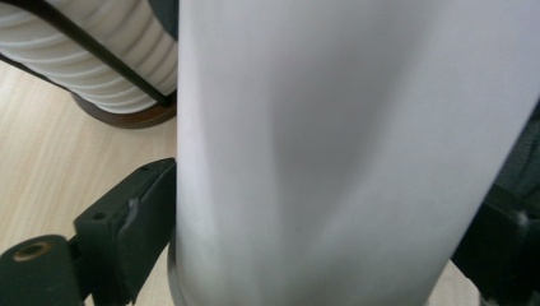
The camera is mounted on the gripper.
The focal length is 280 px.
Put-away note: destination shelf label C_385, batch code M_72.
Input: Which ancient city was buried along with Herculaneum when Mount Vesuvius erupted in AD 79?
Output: Pompeii was buried in that eruption.
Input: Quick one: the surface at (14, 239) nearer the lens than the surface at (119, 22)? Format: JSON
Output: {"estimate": false}
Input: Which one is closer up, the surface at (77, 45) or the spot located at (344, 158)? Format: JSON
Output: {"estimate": "spot located at (344, 158)"}
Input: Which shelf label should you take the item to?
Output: The item should go to the shelf labelled C_385.
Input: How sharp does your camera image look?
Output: The image is rather soft and blurry, with little fine detail.
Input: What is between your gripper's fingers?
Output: A smooth, whitish object
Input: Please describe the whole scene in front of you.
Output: A smooth, pale grey-white object fills most of the view, with dark gripper parts on both sides of it. At the upper left is a white ribbed object with a dark bar across it and a brown base. They are over a light surface with a wood-like grain.
